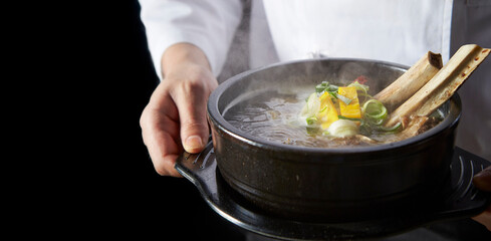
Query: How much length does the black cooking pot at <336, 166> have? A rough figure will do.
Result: My estimate is 7 in.
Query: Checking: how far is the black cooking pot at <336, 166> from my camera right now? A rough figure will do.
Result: Close to 18 in.
